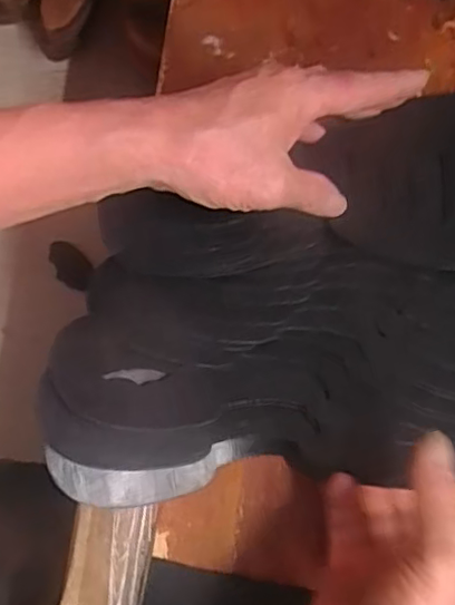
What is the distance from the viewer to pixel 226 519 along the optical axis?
37.4cm

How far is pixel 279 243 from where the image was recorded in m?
0.387

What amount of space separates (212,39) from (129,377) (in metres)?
0.226

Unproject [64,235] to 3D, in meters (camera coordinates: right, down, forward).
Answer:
(-0.149, -0.058, 0.610)

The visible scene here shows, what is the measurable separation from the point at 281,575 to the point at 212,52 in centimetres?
33.1

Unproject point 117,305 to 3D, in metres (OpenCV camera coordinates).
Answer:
(-0.062, 0.004, 0.370)

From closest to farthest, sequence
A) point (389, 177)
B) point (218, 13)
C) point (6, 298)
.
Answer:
1. point (389, 177)
2. point (218, 13)
3. point (6, 298)

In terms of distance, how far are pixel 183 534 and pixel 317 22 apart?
334 mm

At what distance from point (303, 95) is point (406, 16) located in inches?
6.11

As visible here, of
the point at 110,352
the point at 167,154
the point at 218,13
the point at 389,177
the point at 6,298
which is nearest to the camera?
the point at 167,154

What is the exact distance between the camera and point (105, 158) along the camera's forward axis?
322 mm

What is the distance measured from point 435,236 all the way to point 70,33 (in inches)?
15.38

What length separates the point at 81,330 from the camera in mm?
362

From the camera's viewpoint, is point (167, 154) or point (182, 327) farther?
point (182, 327)

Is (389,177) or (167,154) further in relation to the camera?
(389,177)

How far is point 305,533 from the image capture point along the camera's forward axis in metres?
0.369

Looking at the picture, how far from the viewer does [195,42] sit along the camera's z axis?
43.7 cm

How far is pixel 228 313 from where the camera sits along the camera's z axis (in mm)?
379

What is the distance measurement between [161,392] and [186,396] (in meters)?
0.014

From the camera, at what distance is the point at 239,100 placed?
328 mm

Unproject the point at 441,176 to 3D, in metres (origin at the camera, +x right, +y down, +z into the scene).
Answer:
(0.131, -0.075, 0.398)

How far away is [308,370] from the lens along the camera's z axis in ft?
1.229
